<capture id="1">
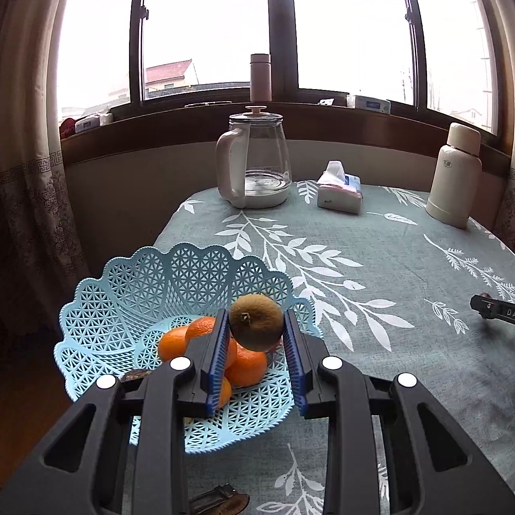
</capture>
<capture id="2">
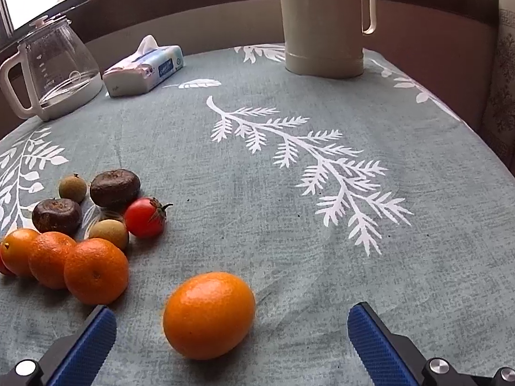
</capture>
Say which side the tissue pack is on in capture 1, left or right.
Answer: Right
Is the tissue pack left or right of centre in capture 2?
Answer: Left
